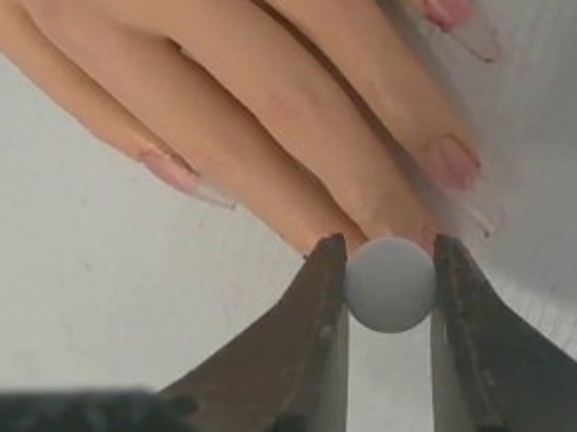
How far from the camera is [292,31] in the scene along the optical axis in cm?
16.1

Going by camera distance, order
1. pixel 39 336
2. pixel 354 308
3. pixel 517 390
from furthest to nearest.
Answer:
pixel 39 336, pixel 354 308, pixel 517 390

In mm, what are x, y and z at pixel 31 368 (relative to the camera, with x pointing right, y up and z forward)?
(-76, -45, 250)

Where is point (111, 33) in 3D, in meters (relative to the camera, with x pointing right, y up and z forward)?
(-0.035, 0.037, 0.163)

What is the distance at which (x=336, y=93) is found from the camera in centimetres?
15.9

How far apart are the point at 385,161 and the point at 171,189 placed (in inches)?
2.63

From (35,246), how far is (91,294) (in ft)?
0.074

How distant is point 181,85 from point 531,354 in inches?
3.97

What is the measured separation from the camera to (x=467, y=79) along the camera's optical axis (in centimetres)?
16.0

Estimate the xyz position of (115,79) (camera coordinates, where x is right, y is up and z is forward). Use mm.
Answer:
(-36, 29, 169)

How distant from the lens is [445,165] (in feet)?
0.519

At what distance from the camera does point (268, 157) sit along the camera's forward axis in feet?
0.554

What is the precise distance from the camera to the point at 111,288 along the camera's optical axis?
0.226 metres

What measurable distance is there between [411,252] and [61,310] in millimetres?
138

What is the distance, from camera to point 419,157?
6.25 inches

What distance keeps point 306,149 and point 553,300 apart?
62mm

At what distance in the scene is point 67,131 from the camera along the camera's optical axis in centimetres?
21.9

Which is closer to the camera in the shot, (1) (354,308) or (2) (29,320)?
(1) (354,308)

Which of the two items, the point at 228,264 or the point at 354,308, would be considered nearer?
the point at 354,308

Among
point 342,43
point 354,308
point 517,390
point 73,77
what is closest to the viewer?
point 517,390

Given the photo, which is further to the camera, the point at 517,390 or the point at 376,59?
the point at 376,59

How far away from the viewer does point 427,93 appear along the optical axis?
0.510 feet

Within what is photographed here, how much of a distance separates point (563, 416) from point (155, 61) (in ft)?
0.391
